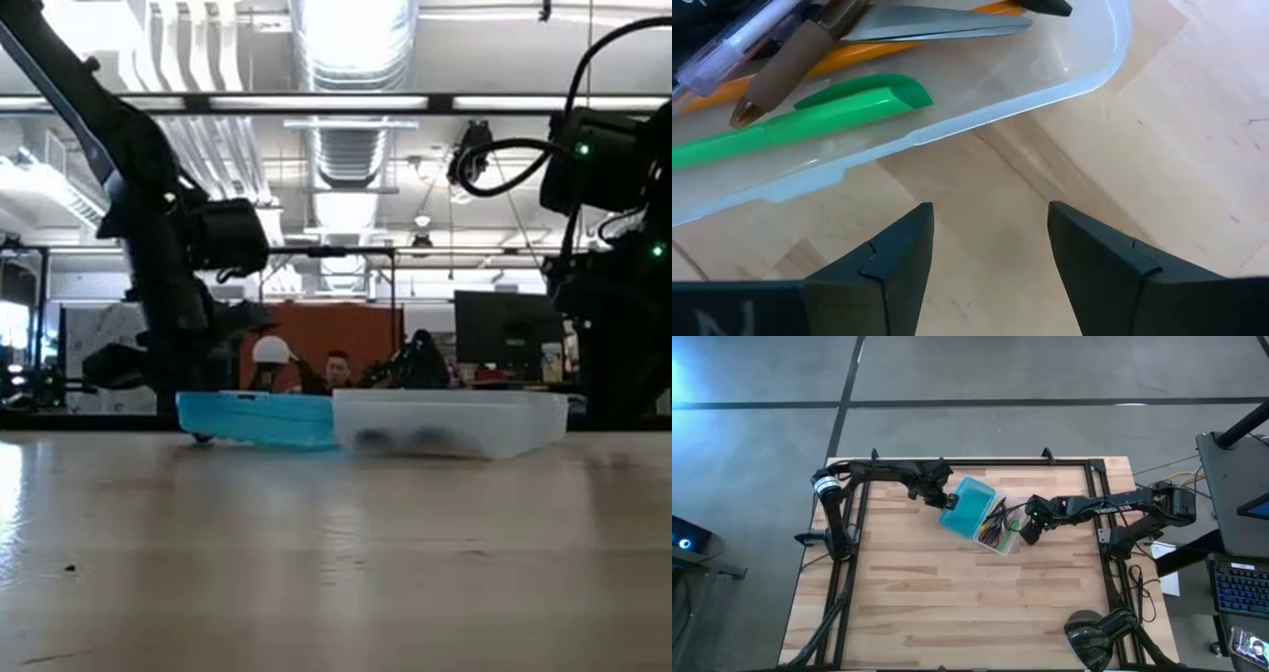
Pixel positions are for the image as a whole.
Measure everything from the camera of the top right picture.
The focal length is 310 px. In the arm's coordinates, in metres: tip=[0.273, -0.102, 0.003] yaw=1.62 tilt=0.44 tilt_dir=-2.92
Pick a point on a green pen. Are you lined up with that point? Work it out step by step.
Green pen: pixel (812, 118)
Spot straight below the gripper: (997, 215)
Offset right in the picture ~ -0.071 m
Offset up in the picture ~ 0.038 m
Picture right, in the arm's axes = (cos(yaw), sin(yaw)) = (cos(1.62), sin(1.62)) = (-0.049, 0.999)
Picture up, in the arm's axes = (-sin(yaw), cos(yaw)) = (-0.999, -0.049)
Move = offset right * picture right + offset up * picture up = -0.071 * (-0.049, 0.999) + 0.038 * (-0.999, -0.049) = (-0.034, -0.073) m
New position = tip + move = (0.273, -0.102) + (-0.034, -0.073) = (0.239, -0.175) m
Length of the move = sqrt((-0.034)**2 + (-0.073)**2) = 0.081 m
Lined up (within 0.02 m)? 0.081 >= 0.02, so no
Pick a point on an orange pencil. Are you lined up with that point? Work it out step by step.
Orange pencil: pixel (859, 57)
Spot straight below the gripper: (997, 215)
Offset right in the picture ~ -0.056 m
Offset up in the picture ~ 0.063 m
Picture right, in the arm's axes = (cos(yaw), sin(yaw)) = (cos(1.62), sin(1.62)) = (-0.049, 0.999)
Picture up, in the arm's axes = (-sin(yaw), cos(yaw)) = (-0.999, -0.049)
Move = offset right * picture right + offset up * picture up = -0.056 * (-0.049, 0.999) + 0.063 * (-0.999, -0.049) = (-0.060, -0.059) m
New position = tip + move = (0.273, -0.102) + (-0.060, -0.059) = (0.213, -0.161) m
Length of the move = sqrt((-0.060)**2 + (-0.059)**2) = 0.084 m
Lined up (within 0.02 m)? 0.084 >= 0.02, so no
